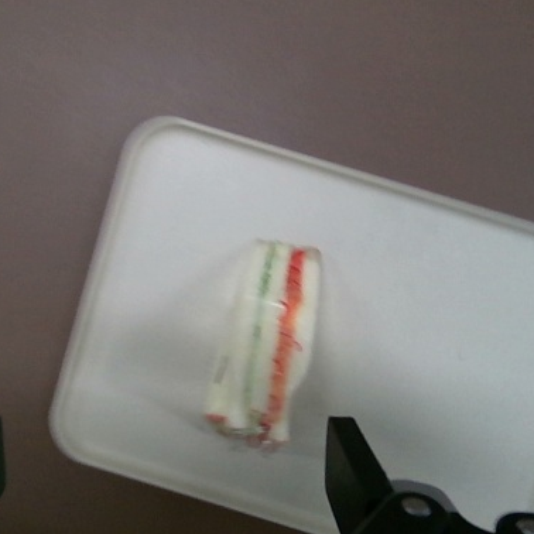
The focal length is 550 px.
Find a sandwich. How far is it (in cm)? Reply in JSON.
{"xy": [269, 342], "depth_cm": 36.5}
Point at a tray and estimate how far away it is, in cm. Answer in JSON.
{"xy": [432, 325], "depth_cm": 40.1}
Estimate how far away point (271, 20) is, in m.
0.398
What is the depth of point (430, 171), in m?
0.398
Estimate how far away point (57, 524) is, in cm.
42.5
